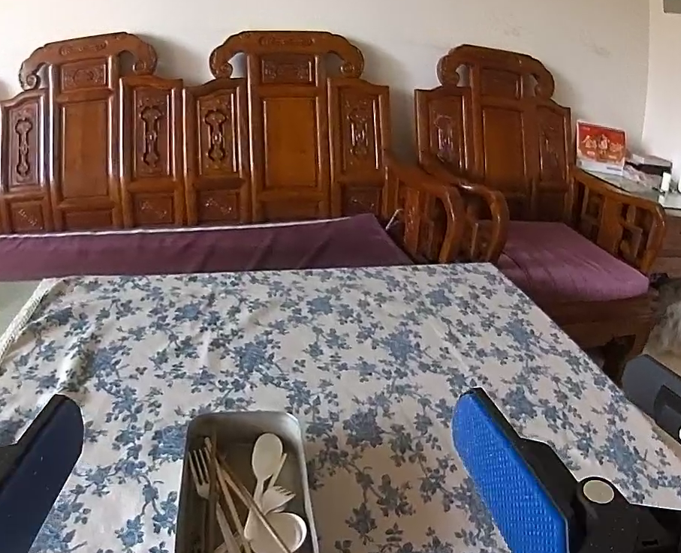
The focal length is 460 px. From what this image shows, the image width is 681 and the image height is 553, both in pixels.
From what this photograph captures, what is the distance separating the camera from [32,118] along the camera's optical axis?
1.293 meters

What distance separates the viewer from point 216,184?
1479 millimetres

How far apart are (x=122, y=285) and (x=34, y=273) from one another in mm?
495

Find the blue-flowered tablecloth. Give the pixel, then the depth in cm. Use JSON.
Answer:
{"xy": [345, 357], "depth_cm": 69.0}

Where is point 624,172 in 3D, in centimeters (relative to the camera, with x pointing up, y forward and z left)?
(43.8, 172.1, -126.7)

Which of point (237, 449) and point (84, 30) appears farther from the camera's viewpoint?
point (84, 30)

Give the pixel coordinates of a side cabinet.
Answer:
[676,222]

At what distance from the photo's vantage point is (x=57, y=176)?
1.358 m

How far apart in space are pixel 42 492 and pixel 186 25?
1622 millimetres

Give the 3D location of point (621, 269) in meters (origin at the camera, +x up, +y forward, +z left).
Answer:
(0.017, 1.301, -0.919)

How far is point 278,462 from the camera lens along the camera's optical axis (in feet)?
1.591

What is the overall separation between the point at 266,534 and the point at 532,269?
3.502 ft

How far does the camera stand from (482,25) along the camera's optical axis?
1530 millimetres

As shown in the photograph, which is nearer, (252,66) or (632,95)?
(252,66)

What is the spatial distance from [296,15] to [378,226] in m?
0.784

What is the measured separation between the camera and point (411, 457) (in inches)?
20.40

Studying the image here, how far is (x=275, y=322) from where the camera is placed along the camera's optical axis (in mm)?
765

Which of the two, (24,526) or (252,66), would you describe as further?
(252,66)

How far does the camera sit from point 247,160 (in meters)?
1.485
